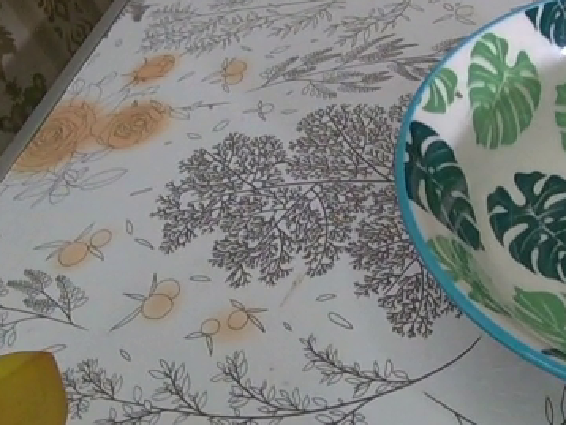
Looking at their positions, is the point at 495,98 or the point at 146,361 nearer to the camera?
the point at 495,98

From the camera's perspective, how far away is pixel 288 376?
183 mm

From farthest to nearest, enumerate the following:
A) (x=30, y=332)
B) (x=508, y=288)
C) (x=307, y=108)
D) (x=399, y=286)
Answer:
(x=307, y=108) > (x=30, y=332) > (x=399, y=286) > (x=508, y=288)

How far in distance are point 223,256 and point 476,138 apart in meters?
0.097

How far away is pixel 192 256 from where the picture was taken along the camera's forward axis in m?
0.223

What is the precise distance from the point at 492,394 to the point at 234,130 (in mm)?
147

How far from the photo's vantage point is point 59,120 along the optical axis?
300mm

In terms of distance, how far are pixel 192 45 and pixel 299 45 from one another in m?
0.060

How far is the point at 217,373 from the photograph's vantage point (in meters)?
0.191

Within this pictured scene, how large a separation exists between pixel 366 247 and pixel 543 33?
3.38 inches

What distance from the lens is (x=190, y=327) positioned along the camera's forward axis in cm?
20.4

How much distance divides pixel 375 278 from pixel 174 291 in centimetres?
6.9

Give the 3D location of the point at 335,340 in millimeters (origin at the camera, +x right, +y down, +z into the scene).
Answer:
(16, 37, 185)

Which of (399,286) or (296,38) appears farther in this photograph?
(296,38)

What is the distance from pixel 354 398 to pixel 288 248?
0.189 ft

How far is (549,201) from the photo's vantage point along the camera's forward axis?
0.574 feet

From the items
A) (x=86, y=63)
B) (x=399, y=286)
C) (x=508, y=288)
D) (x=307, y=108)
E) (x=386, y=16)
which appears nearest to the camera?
(x=508, y=288)

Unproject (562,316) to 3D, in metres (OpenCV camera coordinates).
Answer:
(0.071, 0.027, 0.152)

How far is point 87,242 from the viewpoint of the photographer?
0.243 metres

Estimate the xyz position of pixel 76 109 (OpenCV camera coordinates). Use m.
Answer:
(-0.097, -0.049, 0.302)

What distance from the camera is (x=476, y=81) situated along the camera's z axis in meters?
0.164

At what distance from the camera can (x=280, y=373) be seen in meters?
0.184

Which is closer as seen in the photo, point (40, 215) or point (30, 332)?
point (30, 332)
